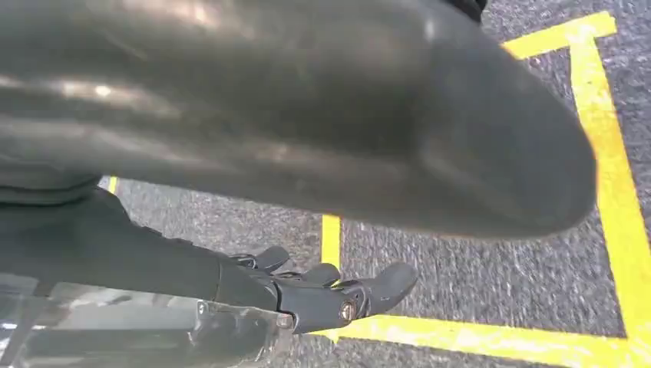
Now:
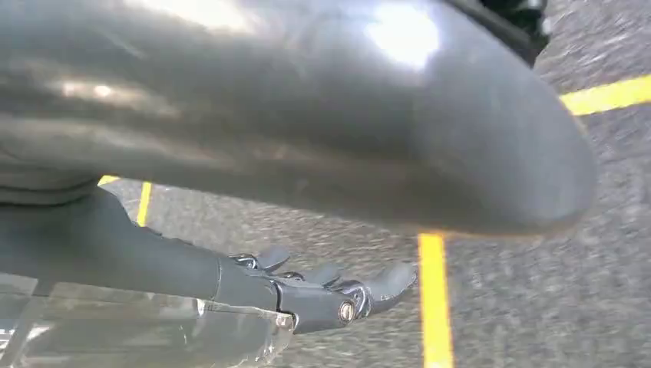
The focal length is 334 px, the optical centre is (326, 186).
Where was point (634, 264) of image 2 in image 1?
[599, 242]
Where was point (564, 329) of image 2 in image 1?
[531, 305]
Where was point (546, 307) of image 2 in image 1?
[515, 284]
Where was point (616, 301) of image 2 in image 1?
[580, 278]
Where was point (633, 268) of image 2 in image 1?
[598, 247]
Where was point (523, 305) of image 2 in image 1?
[494, 283]
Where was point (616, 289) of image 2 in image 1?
[581, 267]
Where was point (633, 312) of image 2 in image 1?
[595, 288]
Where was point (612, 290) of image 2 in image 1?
[578, 268]
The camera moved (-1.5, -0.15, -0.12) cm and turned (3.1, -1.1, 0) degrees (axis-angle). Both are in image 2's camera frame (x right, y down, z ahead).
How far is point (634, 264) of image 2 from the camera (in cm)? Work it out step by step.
Match in image 1: (599, 242)
Lens distortion: small
Without the rotation = (599, 242) rotated by (-3.1, 1.1, 0) degrees = (613, 262)
Disparity in x = 613 - 634 = -21 px
Pixels from centre = 613 - 326 = 287 px
Depth = (focal length * move right - pixels from centre * move ahead) / disparity = (334 * (-1.5) - 287 * (-0.12)) / (-21) = (-501 - (-34.44)) / (-21) = -466.56 / (-21) = 22.2 cm
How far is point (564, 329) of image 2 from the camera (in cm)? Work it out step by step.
Match in image 1: (531, 305)
Lens distortion: small
Without the rotation = (531, 305) rotated by (-3.1, 1.1, 0) degrees = (544, 327)
Disparity in x = 544 - 564 = -20 px
Pixels from centre = 544 - 326 = 218 px
Depth = (focal length * move right - pixels from centre * move ahead) / disparity = (334 * (-1.5) - 218 * (-0.12)) / (-20) = (-501 - (-26.16)) / (-20) = -474.84 / (-20) = 23.7 cm
